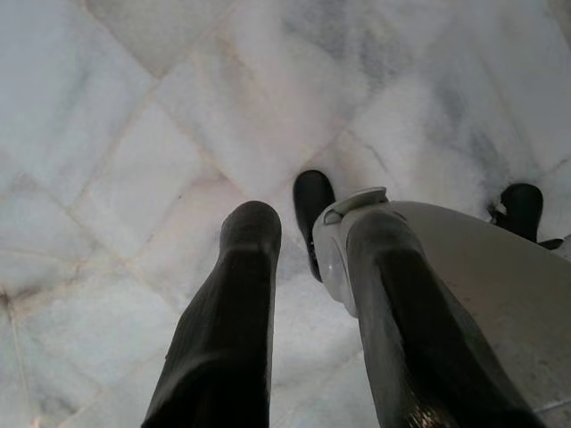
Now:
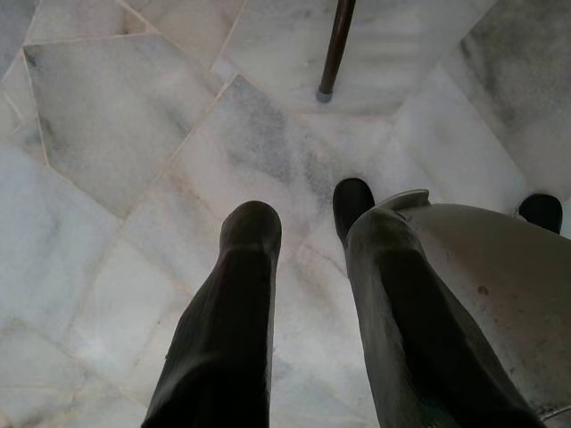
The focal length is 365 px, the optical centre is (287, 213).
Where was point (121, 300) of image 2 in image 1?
[143, 167]
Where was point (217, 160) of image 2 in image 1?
[269, 26]
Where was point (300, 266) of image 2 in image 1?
[339, 152]
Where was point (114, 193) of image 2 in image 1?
[153, 49]
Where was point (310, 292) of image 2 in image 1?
[345, 183]
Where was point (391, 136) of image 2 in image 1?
[455, 24]
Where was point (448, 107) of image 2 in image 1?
[520, 0]
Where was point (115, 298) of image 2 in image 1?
[137, 165]
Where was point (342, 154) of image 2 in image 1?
[401, 37]
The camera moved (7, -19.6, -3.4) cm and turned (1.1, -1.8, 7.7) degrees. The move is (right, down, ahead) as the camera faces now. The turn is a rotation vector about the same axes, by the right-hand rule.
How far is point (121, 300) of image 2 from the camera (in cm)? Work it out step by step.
In image 1: (143, 167)
Lens distortion: small
Without the rotation = (143, 167) rotated by (-1.1, 1.8, -7.7) degrees = (152, 193)
Shift in y = 193 − 300 = -107 px
Pixels from centre = 193 − 213 = -20 px
Depth = (focal length × move down − pixels from centre × move ahead) / shift = (365 × (-19.6) − (-20) × (-3.4)) / (-107) = (-7154 − 68) / (-107) = -7222 / (-107) = 67.5 cm
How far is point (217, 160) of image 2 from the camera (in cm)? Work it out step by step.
In image 1: (269, 26)
Lens distortion: small
Without the rotation = (269, 26) rotated by (-1.1, 1.8, -7.7) degrees = (256, 38)
Shift in y = 38 − 160 = -122 px
Pixels from centre = 38 − 213 = -175 px
Depth = (focal length × move down − pixels from centre × move ahead) / shift = (365 × (-19.6) − (-175) × (-3.4)) / (-122) = (-7154 − 595) / (-122) = -7749 / (-122) = 63.5 cm
